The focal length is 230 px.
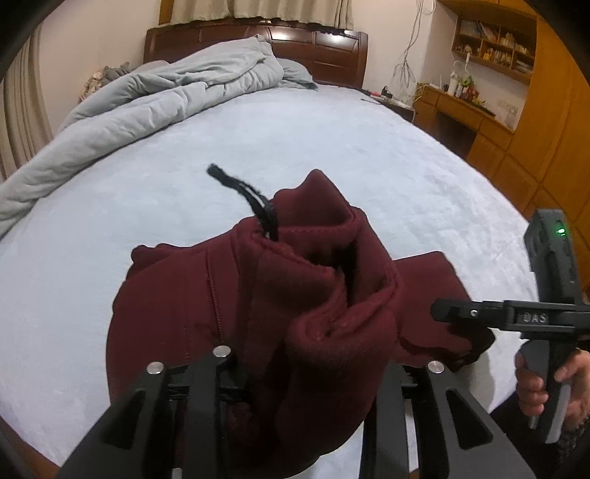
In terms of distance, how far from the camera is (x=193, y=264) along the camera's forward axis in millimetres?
171

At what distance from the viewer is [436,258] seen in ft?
0.866

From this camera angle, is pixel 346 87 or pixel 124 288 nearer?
pixel 124 288

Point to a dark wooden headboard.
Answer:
[325, 48]

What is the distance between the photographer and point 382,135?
654 mm

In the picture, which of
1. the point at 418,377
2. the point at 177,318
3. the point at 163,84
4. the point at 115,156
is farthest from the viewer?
the point at 163,84

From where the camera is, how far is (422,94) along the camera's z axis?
150.7cm

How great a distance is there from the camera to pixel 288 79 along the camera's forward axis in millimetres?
1040

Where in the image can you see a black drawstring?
(251,203)

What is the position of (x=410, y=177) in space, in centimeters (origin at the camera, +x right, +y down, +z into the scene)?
(26.3, -17.2, 45.6)

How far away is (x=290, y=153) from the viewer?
1.553 ft

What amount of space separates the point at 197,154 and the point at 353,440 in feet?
1.808

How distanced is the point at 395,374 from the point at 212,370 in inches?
2.49

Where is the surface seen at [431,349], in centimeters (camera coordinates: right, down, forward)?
(12.4, 8.9, 16.9)

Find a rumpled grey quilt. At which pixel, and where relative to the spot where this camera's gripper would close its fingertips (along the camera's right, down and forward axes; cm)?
(166, 100), offset (-42.1, -53.2, 40.4)

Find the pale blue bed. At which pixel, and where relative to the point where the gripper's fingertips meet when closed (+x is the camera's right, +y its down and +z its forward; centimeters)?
(332, 147), offset (9.1, -29.2, 38.7)

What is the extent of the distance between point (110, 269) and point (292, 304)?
270 millimetres

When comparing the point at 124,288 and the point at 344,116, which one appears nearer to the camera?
the point at 124,288

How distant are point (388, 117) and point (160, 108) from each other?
38.46 inches

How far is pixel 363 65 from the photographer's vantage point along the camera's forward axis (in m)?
1.309

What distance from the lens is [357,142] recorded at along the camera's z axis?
562mm
